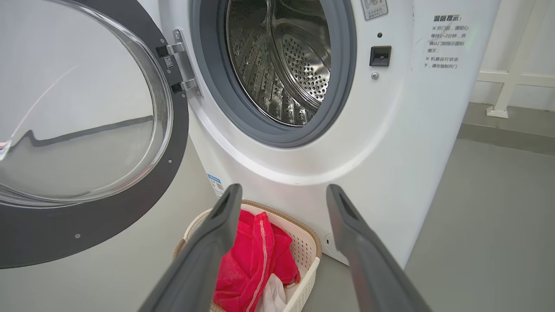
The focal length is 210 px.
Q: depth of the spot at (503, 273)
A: Close to 0.442 m.
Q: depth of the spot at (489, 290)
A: Close to 0.420 m.
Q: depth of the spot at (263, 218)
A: Close to 0.487 m.
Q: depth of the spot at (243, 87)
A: Close to 0.528 m.
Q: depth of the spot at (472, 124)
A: Close to 0.809 m.
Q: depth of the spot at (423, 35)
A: Close to 0.203 m.
